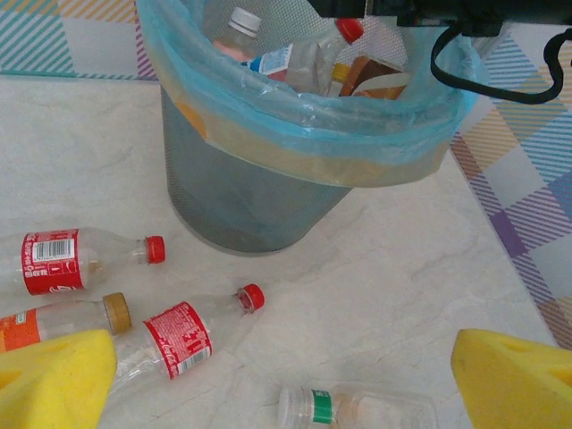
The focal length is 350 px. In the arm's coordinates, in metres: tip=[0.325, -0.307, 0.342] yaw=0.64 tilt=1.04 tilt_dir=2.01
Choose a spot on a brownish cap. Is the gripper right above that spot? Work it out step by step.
Brownish cap: at (117, 314)
Going straight down, the gripper lands at: (180, 407)
Offset right in the image ≈ -0.073 m
Offset up in the image ≈ 0.077 m
Image right, in the arm's axes = (cos(yaw), sin(yaw)) = (cos(0.64), sin(0.64)) = (0.802, 0.597)
Image up, in the arm's axes = (-sin(yaw), cos(yaw)) = (-0.597, 0.802)
Move = offset right × image right + offset up × image up = -0.073 × (0.802, 0.597) + 0.077 × (-0.597, 0.802) = (-0.105, 0.018) m
Goal = tip + move = (0.325, -0.307) + (-0.105, 0.018) = (0.220, -0.289) m
Distance to move = √((-0.105)² + 0.018²) = 0.107 m
Lined up (within 0.02 m)? 0.107 ≥ 0.02, so no
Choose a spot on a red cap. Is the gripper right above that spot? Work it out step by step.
Red cap: at (155, 249)
Going straight down, the gripper lands at: (180, 407)
Offset right in the image ≈ -0.049 m
Offset up in the image ≈ 0.147 m
Image right, in the arm's axes = (cos(yaw), sin(yaw)) = (cos(0.64), sin(0.64)) = (0.802, 0.597)
Image up, in the arm's axes = (-sin(yaw), cos(yaw)) = (-0.597, 0.802)
Move = offset right × image right + offset up × image up = -0.049 × (0.802, 0.597) + 0.147 × (-0.597, 0.802) = (-0.127, 0.089) m
Goal = tip + move = (0.325, -0.307) + (-0.127, 0.089) = (0.198, -0.218) m
Distance to move = √((-0.127)² + 0.089²) = 0.155 m
Lined up (within 0.02 m)? 0.155 ≥ 0.02, so no
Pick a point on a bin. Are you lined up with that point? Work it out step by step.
Bin: at (250, 206)
Going straight down, the gripper lands at: (180, 407)
Offset right in the image ≈ 0.031 m
Offset up in the image ≈ 0.162 m
Image right, in the arm's axes = (cos(yaw), sin(yaw)) = (cos(0.64), sin(0.64)) = (0.802, 0.597)
Image up, in the arm's axes = (-sin(yaw), cos(yaw)) = (-0.597, 0.802)
Move = offset right × image right + offset up × image up = 0.031 × (0.802, 0.597) + 0.162 × (-0.597, 0.802) = (-0.072, 0.148) m
Goal = tip + move = (0.325, -0.307) + (-0.072, 0.148) = (0.253, -0.159) m
Distance to move = √((-0.072)² + 0.148²) = 0.165 m
Lined up (within 0.02 m)? 0.165 ≥ 0.02, so no
